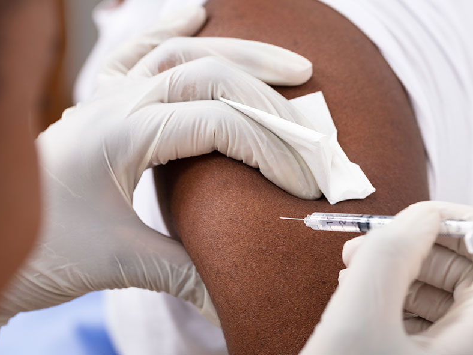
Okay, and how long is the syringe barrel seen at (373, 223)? 7.6 centimetres
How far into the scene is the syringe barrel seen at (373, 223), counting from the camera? 34.2 centimetres
